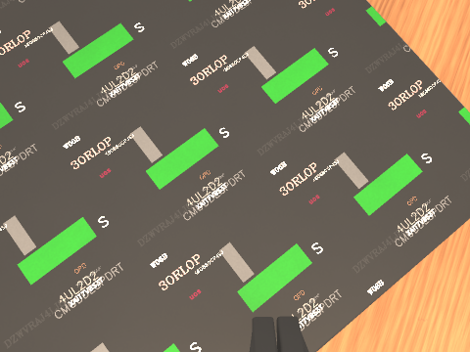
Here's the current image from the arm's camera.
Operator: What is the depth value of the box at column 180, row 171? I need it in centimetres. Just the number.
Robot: 16.0
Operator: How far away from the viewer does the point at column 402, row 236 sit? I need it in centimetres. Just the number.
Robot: 15.8
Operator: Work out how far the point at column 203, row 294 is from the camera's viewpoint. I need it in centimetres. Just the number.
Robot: 15.1
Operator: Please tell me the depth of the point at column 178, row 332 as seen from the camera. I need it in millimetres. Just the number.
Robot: 148
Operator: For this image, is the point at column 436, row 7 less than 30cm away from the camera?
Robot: yep
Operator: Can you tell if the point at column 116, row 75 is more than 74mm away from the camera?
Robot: yep
